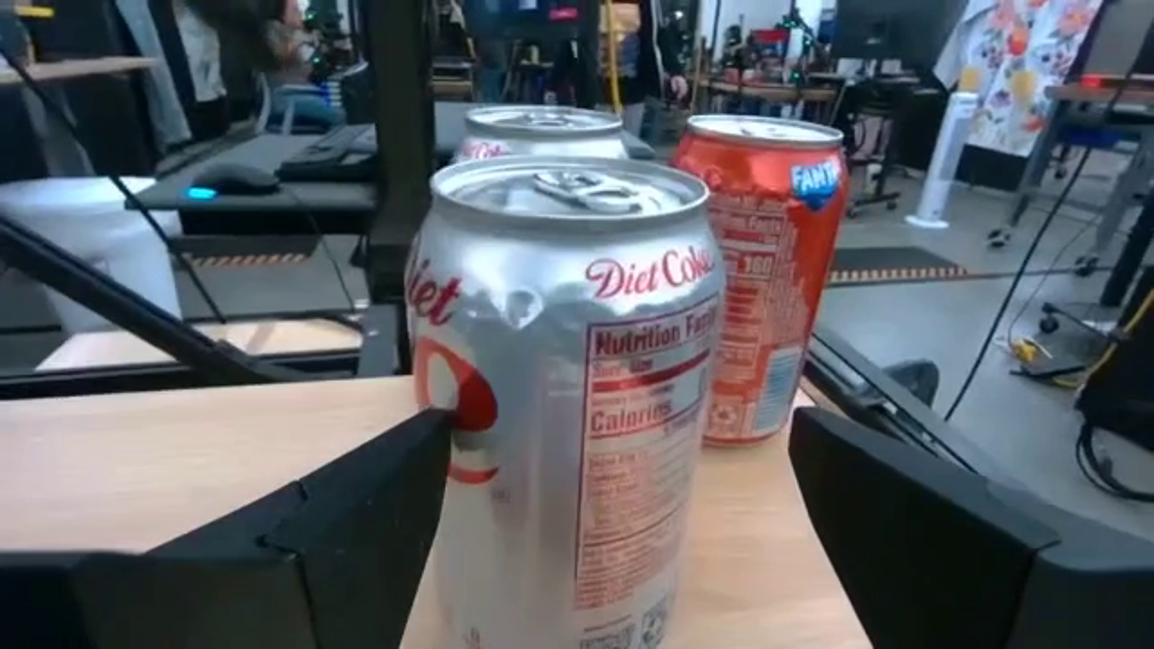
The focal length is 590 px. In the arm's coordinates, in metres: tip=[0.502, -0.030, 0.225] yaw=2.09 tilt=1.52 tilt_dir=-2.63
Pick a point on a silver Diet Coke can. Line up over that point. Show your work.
Silver Diet Coke can: pixel (577, 377)
Spot straight below the gripper: (628, 425)
Gap right in the image ≈ -0.010 m
Gap up in the image ≈ 0.000 m
Image right, in the arm's axes = (cos(yaw), sin(yaw)) = (cos(2.09), sin(2.09)) = (-0.496, 0.868)
Image up, in the arm's axes = (-sin(yaw), cos(yaw)) = (-0.868, -0.496)
Move = gap right * image right + gap up * image up = -0.010 * (-0.496, 0.868) + 0.000 * (-0.868, -0.496) = (0.005, -0.009) m
Target = tip + move = (0.502, -0.030) + (0.005, -0.009) = (0.507, -0.039) m
Length of the move = sqrt(0.005^2 + (-0.009)^2) = 0.010 m
Lined up before moving (within 0.02 m)? 0.010 < 0.02, so yes
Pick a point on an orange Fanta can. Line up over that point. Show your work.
Orange Fanta can: pixel (767, 271)
Spot straight below the gripper: (628, 425)
Gap right in the image ≈ 0.055 m
Gap up in the image ≈ 0.096 m
Image right, in the arm's axes = (cos(yaw), sin(yaw)) = (cos(2.09), sin(2.09)) = (-0.496, 0.868)
Image up, in the arm's axes = (-sin(yaw), cos(yaw)) = (-0.868, -0.496)
Move = gap right * image right + gap up * image up = 0.055 * (-0.496, 0.868) + 0.096 * (-0.868, -0.496) = (-0.111, 0.000) m
Target = tip + move = (0.502, -0.030) + (-0.111, 0.000) = (0.391, -0.030) m
Length of the move = sqrt((-0.111)^2 + 0.000^2) = 0.111 m
Lined up before moving (within 0.02 m)? 0.111 >= 0.02, so no
